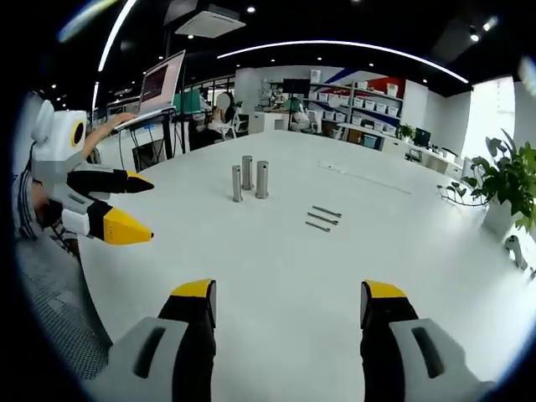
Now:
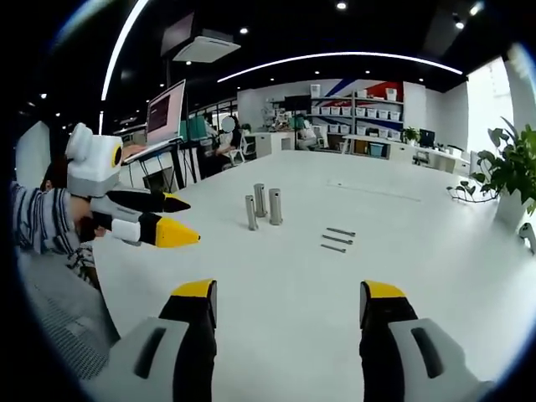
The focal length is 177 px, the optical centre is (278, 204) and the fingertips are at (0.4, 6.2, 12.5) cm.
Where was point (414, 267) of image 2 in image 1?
[401, 257]
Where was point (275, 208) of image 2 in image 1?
[261, 181]
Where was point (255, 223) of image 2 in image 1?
[240, 195]
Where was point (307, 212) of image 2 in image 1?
[295, 189]
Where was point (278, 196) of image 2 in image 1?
[266, 168]
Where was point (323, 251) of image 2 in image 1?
[308, 229]
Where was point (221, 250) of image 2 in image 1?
[203, 221]
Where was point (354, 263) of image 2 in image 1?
[340, 244]
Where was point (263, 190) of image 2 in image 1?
[251, 162]
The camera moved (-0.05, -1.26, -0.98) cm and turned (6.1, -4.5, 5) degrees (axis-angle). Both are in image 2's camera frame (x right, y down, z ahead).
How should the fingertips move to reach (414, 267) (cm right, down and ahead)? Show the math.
Same point in image 1: (401, 257)
Lens distortion: too large to triangulate
Depth ≈ 19.1 cm
Right of the camera ≈ 20.1 cm
Down from the camera ≈ 9.3 cm
From the fingertips = (right, down, depth) - fingertips = (20.1, 9.3, 19.1) - (0.4, 6.2, 12.5) = (19.7, 3.1, 6.6) cm
Between the fingers? no
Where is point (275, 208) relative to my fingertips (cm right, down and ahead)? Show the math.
Same point in image 1: (261, 181)
Lens distortion: small
With the camera's turn undone = (261, 181) rotated by (-6.1, 4.5, -5) degrees = (274, 201)
Shift in y = 201 - 208 = -7 px, too small to triangulate
Depth ≈ 31.5 cm
Right of the camera = (x - centre x) × depth / focal length = (275 - 278) × 31.5 / 177 = -0.5 cm
Down from the camera = (y - centre y) × depth / focal length = (208 - 204) × 31.5 / 177 = 0.7 cm
From the fingertips = (right, down, depth) - fingertips = (-0.5, 0.7, 31.5) - (0.4, 6.2, 12.5) = (-0.9, -5.5, 19.0) cm
Between the fingers? no
